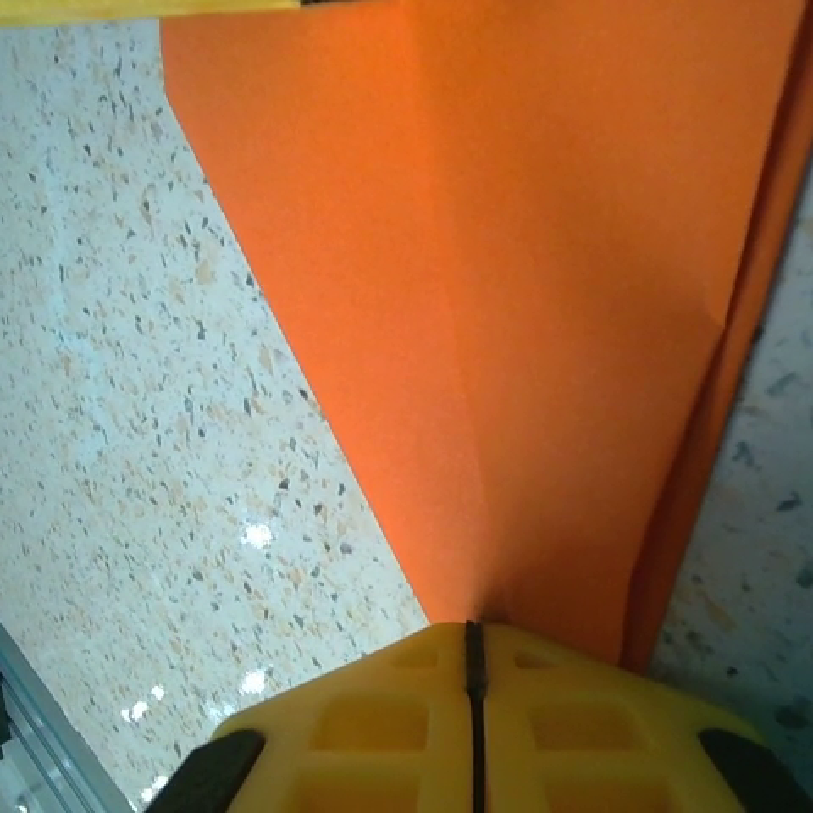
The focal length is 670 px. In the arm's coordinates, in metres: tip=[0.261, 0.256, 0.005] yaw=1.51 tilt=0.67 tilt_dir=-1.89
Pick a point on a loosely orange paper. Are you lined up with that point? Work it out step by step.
Loosely orange paper: pixel (507, 210)
Going straight down, the gripper lands at: (486, 653)
Error right in the picture ≈ 0.005 m
Error up in the picture ≈ 0.059 m
Picture right, in the arm's axes = (cos(yaw), sin(yaw)) = (cos(1.51), sin(1.51)) = (0.061, 0.998)
Picture up, in the arm's axes = (-sin(yaw), cos(yaw)) = (-0.998, 0.061)
Move = error right × picture right + error up × picture up = 0.005 × (0.061, 0.998) + 0.059 × (-0.998, 0.061) = (-0.059, 0.009) m
Target = tip + move = (0.261, 0.256) + (-0.059, 0.009) = (0.202, 0.265) m
Length of the move = √((-0.059)² + 0.009²) = 0.060 m
Lined up (within 0.02 m)? 0.060 ≥ 0.02, so no
